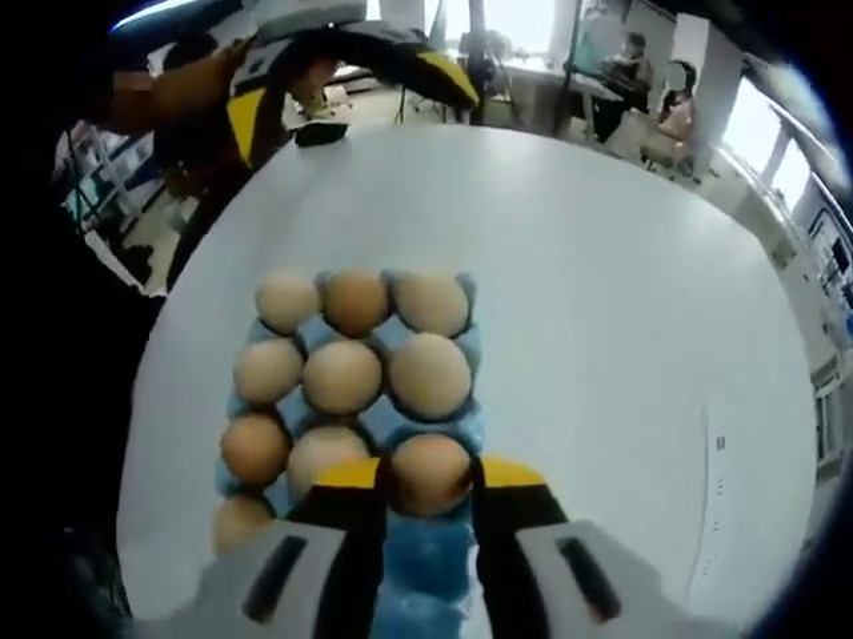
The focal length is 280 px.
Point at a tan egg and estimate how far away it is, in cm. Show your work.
Position in the image: (428, 372)
Opposite edges: (405, 345), (456, 408)
Size in the image = √((456 - 405)² + (408 - 345)²) = 81 px
Real size ≈ 3.8 cm
Depth = focal length · real size / size in the image = 280 · 3.8 / 81 = 13.1 cm
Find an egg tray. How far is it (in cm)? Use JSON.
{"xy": [387, 425], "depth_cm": 12.5}
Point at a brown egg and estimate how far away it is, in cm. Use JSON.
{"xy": [253, 445], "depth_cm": 10.6}
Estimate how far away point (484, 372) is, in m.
0.17
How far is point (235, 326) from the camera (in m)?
0.19
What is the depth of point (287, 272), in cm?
16.1
